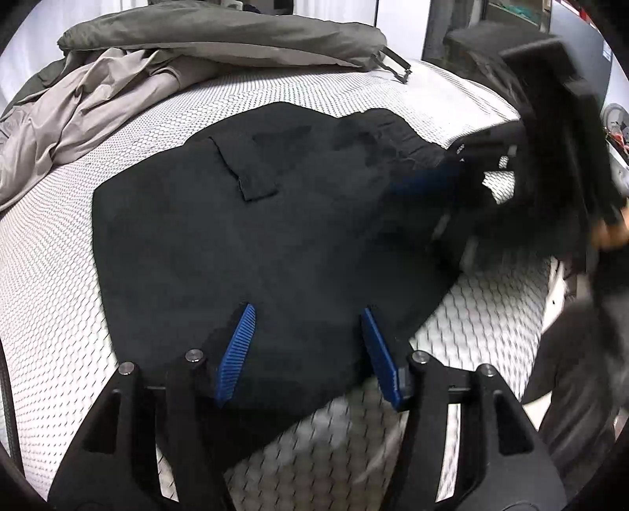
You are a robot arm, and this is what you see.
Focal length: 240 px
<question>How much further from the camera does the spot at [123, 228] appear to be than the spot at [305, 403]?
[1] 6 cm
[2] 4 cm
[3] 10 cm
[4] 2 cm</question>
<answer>[1] 6 cm</answer>
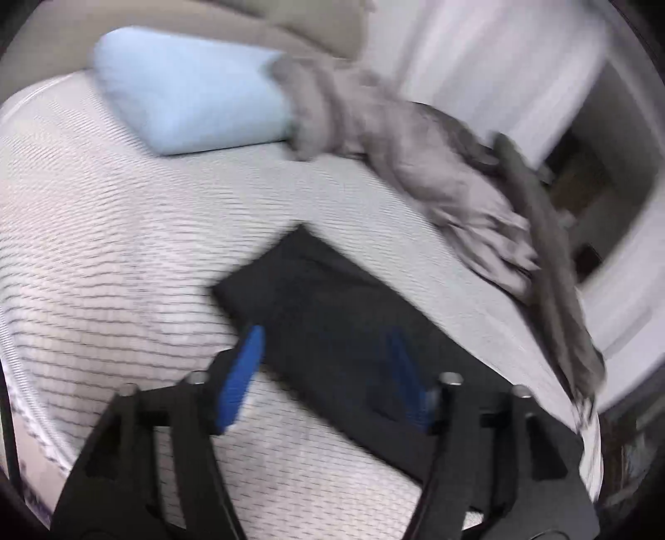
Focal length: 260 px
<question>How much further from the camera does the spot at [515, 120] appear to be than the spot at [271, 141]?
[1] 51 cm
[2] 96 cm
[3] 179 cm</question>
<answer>[1] 51 cm</answer>
